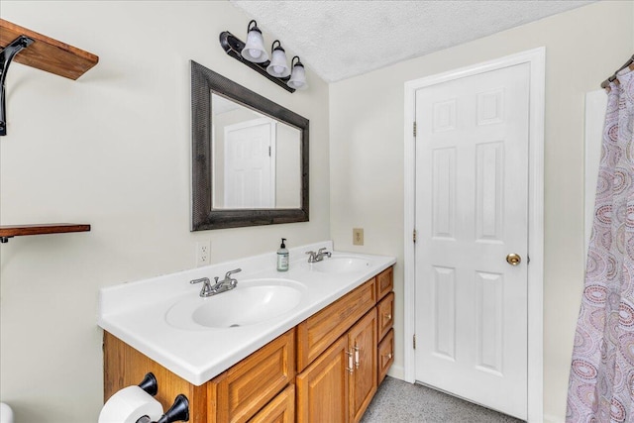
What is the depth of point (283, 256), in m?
1.590
